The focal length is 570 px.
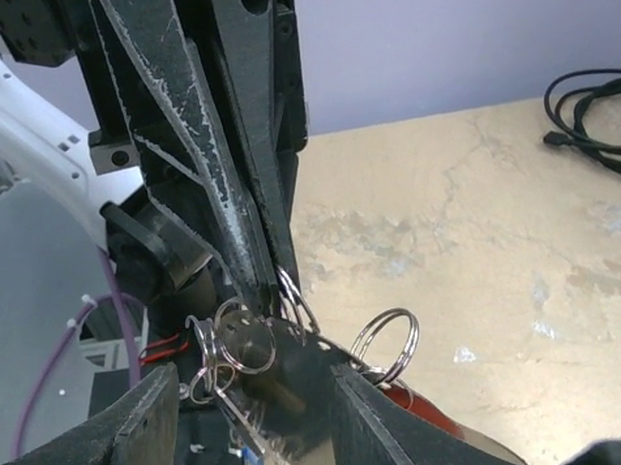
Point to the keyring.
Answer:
[386, 334]

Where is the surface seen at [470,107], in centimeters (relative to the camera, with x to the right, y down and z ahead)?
(19.5, -15.4, 72.6)

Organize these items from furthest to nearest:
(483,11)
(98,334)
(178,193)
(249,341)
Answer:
(483,11) → (98,334) → (178,193) → (249,341)

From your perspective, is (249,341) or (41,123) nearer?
(249,341)

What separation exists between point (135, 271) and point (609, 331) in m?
0.374

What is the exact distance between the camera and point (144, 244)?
0.392 metres

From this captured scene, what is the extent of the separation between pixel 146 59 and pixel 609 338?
440 millimetres

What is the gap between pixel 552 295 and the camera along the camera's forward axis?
19.56 inches

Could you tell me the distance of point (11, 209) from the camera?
2.154 ft

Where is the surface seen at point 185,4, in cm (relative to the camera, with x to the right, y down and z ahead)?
(-3.3, -6.0, 15.0)

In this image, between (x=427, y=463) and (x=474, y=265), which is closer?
(x=427, y=463)

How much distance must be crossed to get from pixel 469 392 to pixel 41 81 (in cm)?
58.1

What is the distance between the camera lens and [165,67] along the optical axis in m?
0.144

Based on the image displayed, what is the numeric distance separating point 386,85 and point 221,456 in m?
0.468

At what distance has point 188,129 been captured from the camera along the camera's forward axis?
0.144 metres

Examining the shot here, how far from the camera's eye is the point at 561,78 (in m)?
0.694

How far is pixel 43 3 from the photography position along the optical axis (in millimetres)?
252

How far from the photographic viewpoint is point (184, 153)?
6.84 inches
